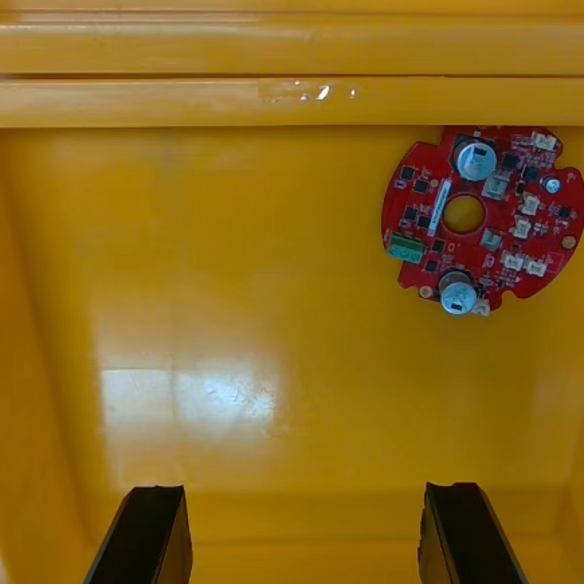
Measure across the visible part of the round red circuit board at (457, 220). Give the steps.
Physical size ≈ 9.1 cm
Edges: (381, 220), (583, 220)
Size in the image = 583 − 381 = 202 px
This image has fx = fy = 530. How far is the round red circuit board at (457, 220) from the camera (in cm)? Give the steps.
Distance from the camera = focal length × physical size ÷ size in the image = 530 × 9.1 ÷ 202 = 23.9 cm
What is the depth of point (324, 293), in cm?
26.7
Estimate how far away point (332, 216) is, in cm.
25.2
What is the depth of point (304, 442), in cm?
30.3
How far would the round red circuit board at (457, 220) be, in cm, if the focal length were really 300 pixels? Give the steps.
Distance from the camera = focal length × physical size ÷ size in the image = 300 × 9.1 ÷ 202 = 13.5 cm
